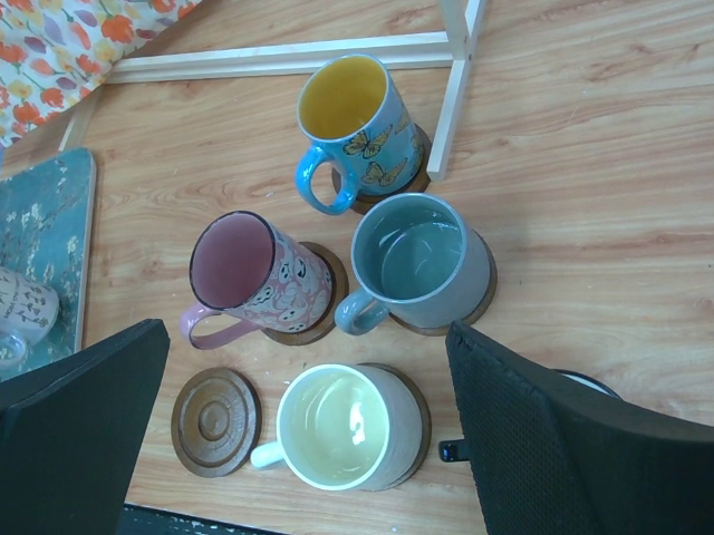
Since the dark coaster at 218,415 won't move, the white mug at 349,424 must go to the left in the image to meet it.
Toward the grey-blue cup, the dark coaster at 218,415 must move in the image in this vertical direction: up.
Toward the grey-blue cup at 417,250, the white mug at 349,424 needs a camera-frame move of 6.4 cm right, 15.8 cm up and 1.3 cm forward.
